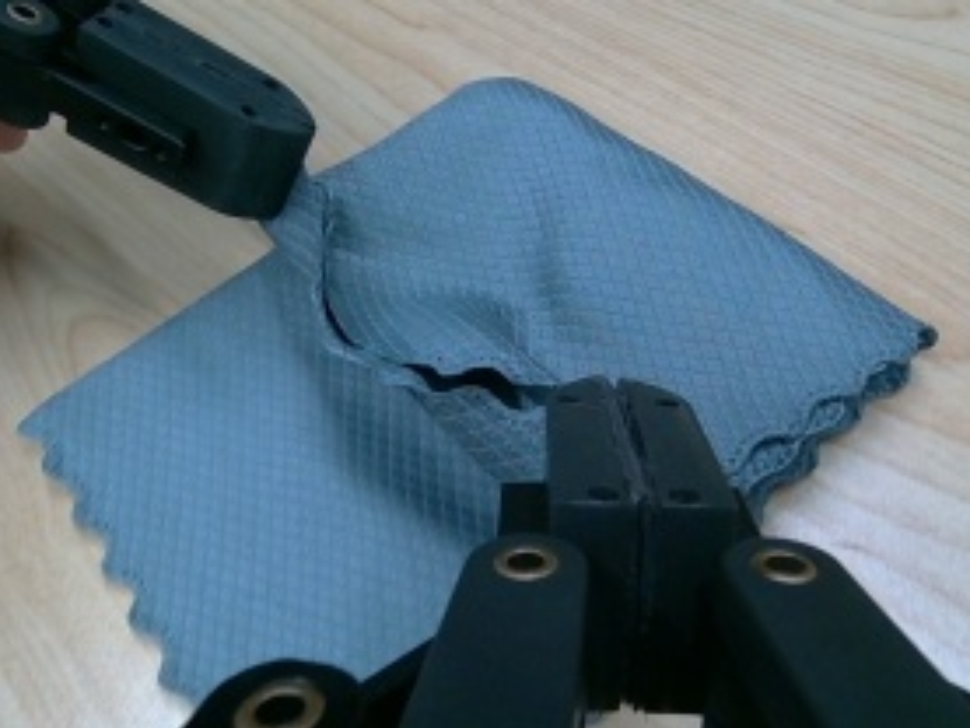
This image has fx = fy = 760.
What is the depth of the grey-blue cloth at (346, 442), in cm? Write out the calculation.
True size ≈ 14.4 cm
Opposite edges: (114, 572), (754, 217)
Size in the image = √((754 - 114)² + (572 - 217)²) = 732 px
Depth = focal length × true size / size in the image = 760 × 14.4 / 732 = 15.0 cm
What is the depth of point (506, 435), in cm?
12.8
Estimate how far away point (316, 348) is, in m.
0.157
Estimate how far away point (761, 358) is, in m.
0.137
